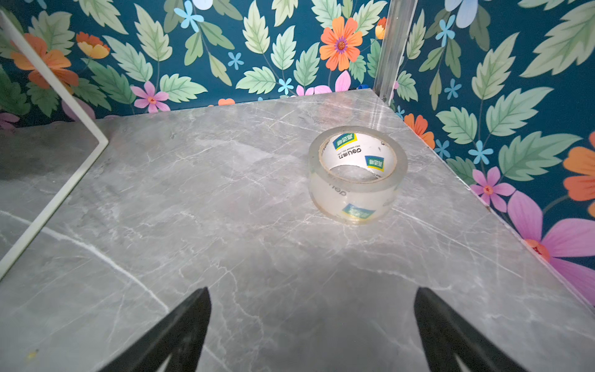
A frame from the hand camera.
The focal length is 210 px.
Verify: the spot at (388, 110) has smaller depth from the camera than the spot at (183, 174).
[a] Yes
[b] No
-> b
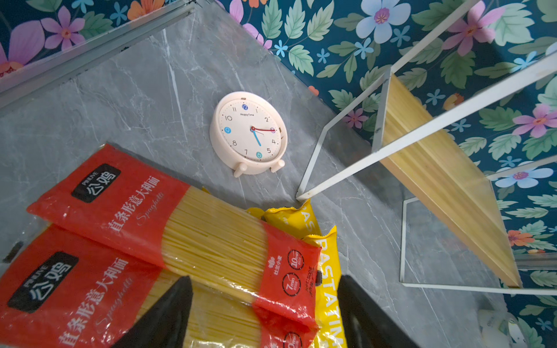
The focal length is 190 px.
Verify: the spot at (494, 63) has smaller depth from the camera than the spot at (388, 125).
[a] No
[b] Yes
-> a
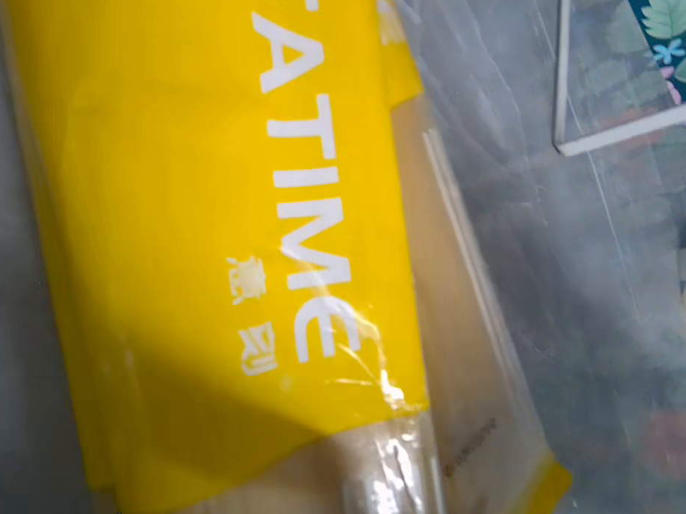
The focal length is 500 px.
Verify: the spot at (573, 321) has smaller depth from the camera than the spot at (409, 413).
[a] No
[b] Yes
-> a
